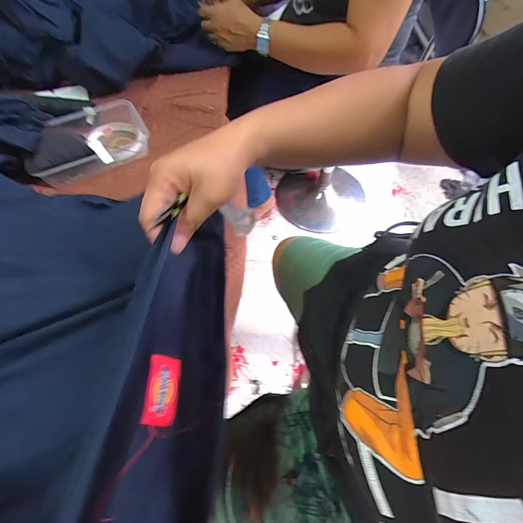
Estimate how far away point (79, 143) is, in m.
0.448
